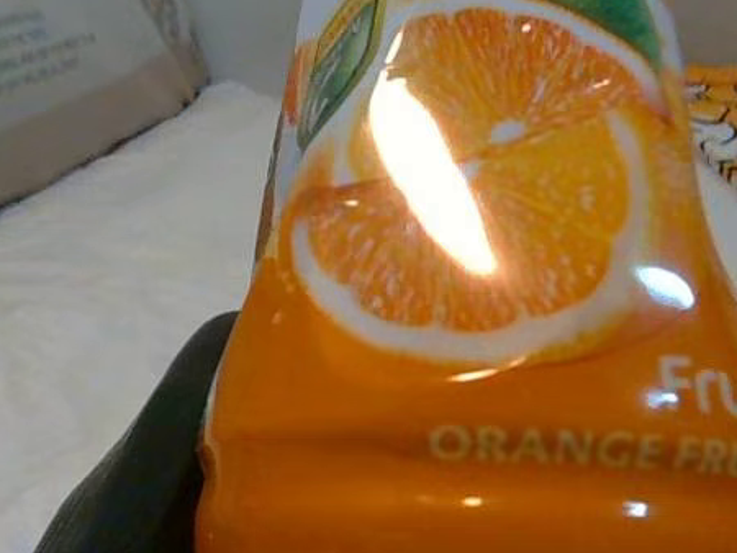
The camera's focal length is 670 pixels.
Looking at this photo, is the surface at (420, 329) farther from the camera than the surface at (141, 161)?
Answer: No.
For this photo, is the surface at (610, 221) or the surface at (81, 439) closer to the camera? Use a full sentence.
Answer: Comparing the surface at (610, 221) and the surface at (81, 439), the smaller distance from the camera belongs to the surface at (610, 221).
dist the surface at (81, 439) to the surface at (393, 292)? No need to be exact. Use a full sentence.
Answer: A straight line from the surface at (81, 439) to the surface at (393, 292) would be 15 inches long.
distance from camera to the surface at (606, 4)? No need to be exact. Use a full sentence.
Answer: The distance from the camera to the surface at (606, 4) is 3 inches.
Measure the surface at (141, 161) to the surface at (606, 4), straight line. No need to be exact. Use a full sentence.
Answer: A string stretched from the surface at (141, 161) to the surface at (606, 4) would measure 34 inches.
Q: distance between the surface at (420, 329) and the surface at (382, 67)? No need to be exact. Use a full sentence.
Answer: Measured in 3D, the distance from the surface at (420, 329) to the surface at (382, 67) is 1 inch.
